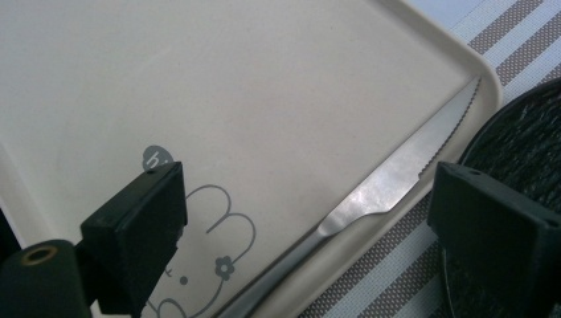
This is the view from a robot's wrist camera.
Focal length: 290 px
The range from the camera to the knife seen at (389, 180) is 6.3 inches.
Comparing the spot at (409, 208) with the spot at (221, 80), the object at greater depth is the spot at (221, 80).
A string stretched from the spot at (398, 245) to the spot at (410, 277) would measure 0.7 inches.
Looking through the camera, the spot at (154, 39) is about 8.0 inches away.
The scene depth at the spot at (398, 245) is 6.1 inches.
Looking through the camera, the spot at (410, 277) is about 5.9 inches away.
